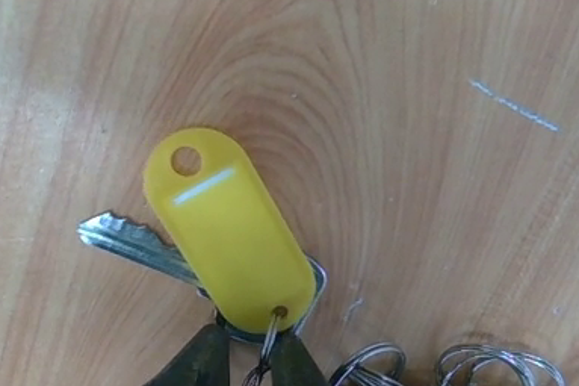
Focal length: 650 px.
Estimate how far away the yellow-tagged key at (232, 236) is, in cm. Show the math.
Real size ≈ 4.7 cm
Opposite edges: (171, 134), (287, 328)
Size in the image = √((287 − 171)² + (328 − 134)²) = 226 px
Distance = focal length × real size ÷ size in the image = 650 × 4.7 ÷ 226 = 13.5 cm
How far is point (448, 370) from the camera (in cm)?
16.1
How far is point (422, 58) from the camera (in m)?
0.126
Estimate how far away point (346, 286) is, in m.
0.148
